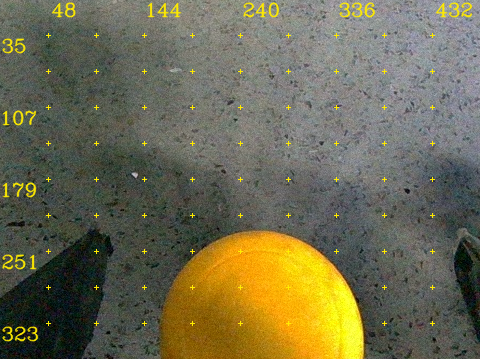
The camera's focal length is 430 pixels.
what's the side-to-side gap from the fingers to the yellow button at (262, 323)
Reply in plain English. Measured sideways from the fingers, the position of the yellow button at (262, 323) is 5mm left.
